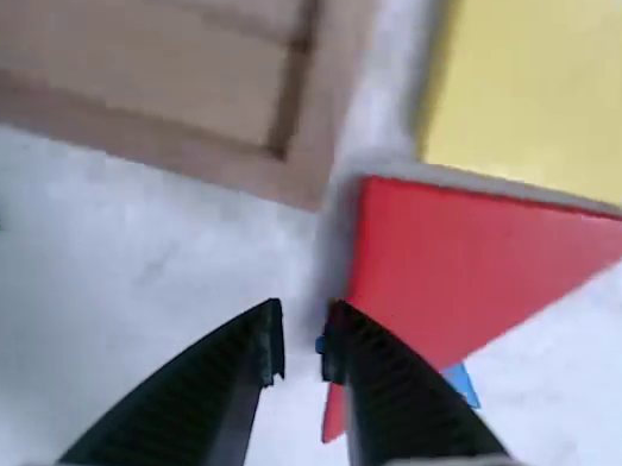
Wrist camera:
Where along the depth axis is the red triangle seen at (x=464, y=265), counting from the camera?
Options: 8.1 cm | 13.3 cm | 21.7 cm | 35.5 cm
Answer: 13.3 cm
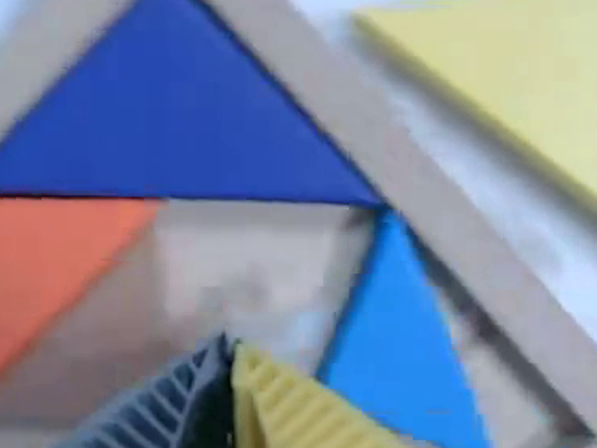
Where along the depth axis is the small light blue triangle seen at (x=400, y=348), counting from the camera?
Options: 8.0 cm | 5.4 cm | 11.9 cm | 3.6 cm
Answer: 11.9 cm
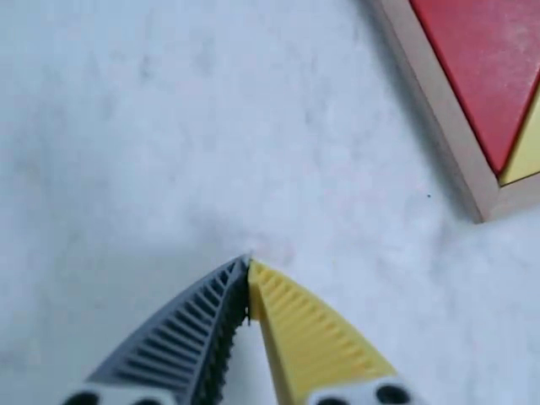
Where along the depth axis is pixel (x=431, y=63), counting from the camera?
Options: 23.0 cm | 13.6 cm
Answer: 13.6 cm
